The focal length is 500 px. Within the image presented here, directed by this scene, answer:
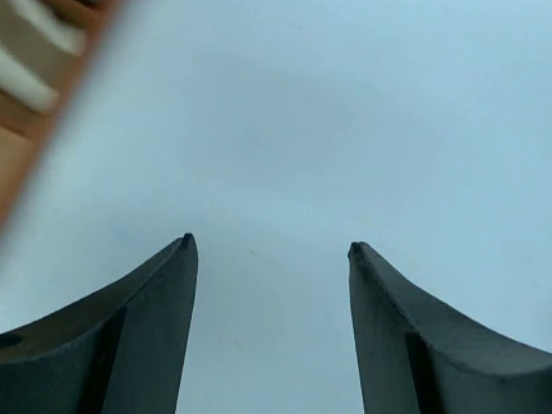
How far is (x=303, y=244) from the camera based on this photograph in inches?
16.74

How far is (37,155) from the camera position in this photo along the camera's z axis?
0.339 m

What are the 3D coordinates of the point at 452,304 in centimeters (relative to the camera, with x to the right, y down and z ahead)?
(17.6, 9.7, 49.3)

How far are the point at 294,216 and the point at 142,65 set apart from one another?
6.62 inches

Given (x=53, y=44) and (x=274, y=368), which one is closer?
(x=53, y=44)

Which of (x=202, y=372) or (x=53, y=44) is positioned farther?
(x=202, y=372)

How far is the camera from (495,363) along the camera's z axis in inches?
2.48

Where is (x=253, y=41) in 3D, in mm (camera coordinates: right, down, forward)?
(-18, -133, 400)

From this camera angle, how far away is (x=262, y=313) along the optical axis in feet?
1.357

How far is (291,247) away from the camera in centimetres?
42.1

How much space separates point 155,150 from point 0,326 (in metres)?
0.158

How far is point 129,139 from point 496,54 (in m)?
0.376

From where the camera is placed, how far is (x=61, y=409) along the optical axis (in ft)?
0.218

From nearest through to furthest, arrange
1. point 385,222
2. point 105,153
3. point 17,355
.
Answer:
point 17,355, point 105,153, point 385,222

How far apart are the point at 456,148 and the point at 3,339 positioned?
1.544 ft

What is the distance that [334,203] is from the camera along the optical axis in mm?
435

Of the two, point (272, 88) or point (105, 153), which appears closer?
point (105, 153)

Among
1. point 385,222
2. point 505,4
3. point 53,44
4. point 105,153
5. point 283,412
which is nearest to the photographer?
point 53,44

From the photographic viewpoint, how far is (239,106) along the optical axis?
0.397m

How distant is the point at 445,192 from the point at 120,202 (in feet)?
0.989

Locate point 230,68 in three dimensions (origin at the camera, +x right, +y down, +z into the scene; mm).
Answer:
(-36, -110, 393)

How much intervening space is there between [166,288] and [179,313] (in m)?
0.016

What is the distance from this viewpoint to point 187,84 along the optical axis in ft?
1.248
